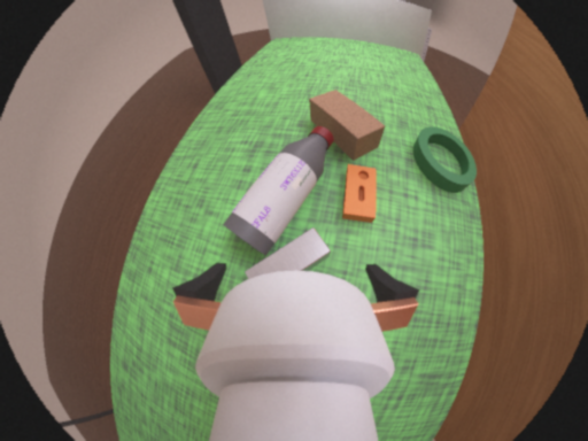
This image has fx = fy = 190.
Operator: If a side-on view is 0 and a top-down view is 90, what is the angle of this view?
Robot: about 68°
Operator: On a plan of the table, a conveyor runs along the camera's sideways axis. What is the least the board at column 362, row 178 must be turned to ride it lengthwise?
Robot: about 79°
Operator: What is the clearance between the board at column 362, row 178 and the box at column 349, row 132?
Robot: about 0.7 inches
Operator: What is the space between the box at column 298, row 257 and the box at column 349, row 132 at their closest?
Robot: about 4.5 inches
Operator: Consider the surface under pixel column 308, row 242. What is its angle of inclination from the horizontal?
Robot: about 0°
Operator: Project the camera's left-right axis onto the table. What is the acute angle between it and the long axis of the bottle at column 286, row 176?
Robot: about 57°
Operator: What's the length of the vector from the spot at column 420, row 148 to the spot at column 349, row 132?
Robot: about 4.1 inches
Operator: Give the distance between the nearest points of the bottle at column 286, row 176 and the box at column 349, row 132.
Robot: about 0.6 inches
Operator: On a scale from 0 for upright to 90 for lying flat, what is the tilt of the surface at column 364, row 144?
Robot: about 0°
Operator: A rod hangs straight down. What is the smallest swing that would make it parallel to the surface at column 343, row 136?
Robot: about 1°
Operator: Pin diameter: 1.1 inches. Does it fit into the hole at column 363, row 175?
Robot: no
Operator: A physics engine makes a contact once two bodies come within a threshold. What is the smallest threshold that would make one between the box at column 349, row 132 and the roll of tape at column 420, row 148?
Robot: about 2.2 inches
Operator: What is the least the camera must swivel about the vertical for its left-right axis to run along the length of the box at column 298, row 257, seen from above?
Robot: about 33°
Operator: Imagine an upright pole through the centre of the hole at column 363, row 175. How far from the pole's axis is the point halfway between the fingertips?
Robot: about 5.2 inches
